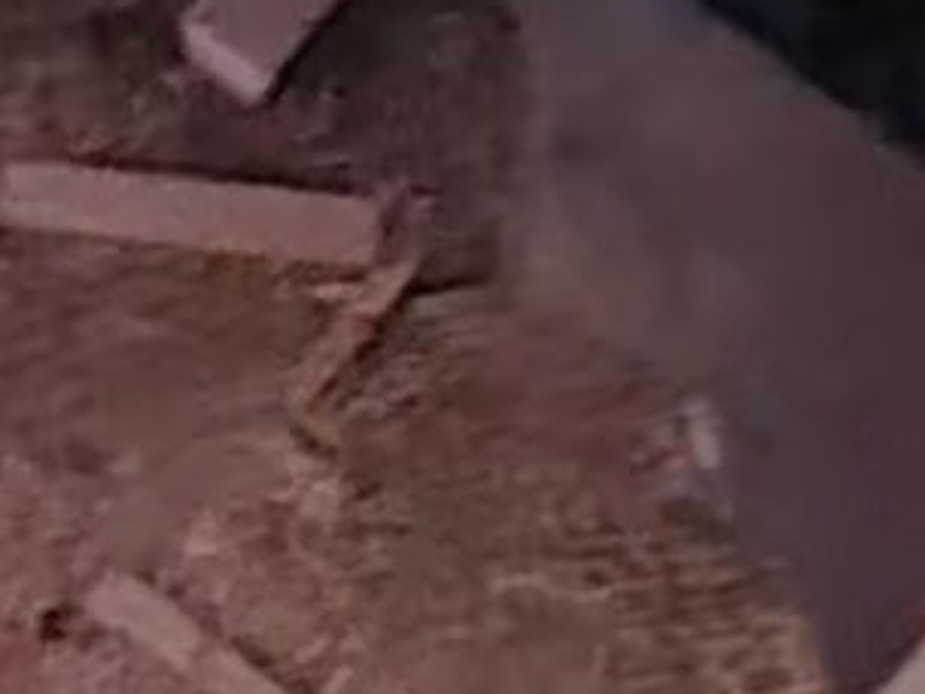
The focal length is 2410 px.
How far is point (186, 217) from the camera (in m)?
1.42
